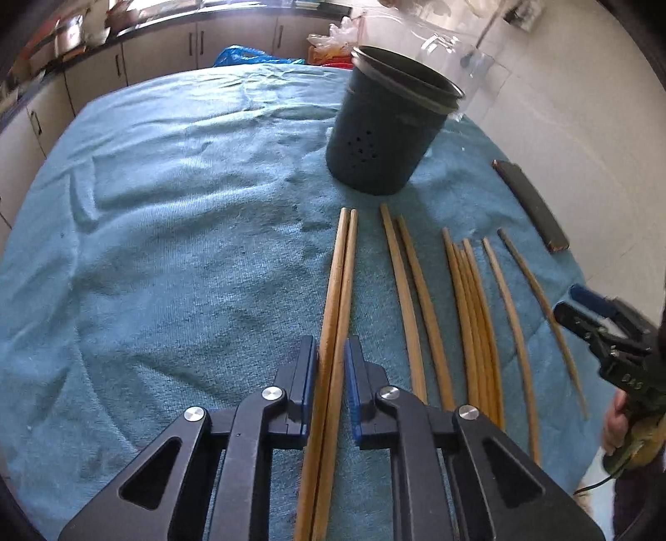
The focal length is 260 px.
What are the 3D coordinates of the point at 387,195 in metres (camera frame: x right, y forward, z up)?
(0.046, 0.200, 0.067)

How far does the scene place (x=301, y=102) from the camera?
252mm

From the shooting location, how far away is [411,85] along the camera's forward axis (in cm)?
11.0

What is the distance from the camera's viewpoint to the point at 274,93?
253 millimetres

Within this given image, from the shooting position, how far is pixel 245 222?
0.513 feet

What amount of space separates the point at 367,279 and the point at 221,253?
0.090m

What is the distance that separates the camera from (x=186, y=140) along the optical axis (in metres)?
0.184

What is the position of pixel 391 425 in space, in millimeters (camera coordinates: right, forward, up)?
(19, 68, -46)

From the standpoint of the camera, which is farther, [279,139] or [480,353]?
[279,139]

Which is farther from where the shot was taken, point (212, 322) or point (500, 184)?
point (500, 184)

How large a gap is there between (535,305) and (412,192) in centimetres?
16.5

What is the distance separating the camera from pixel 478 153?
30.6 cm

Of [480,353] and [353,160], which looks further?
[353,160]

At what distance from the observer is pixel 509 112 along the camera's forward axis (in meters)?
0.391

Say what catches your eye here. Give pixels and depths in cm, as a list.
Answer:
- blue cloth [174,233]: 14.1 cm
- dark perforated holder [387,137]: 14.7 cm

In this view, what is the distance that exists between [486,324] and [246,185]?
202mm

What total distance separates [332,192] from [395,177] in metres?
0.050

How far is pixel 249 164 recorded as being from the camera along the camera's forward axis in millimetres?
182
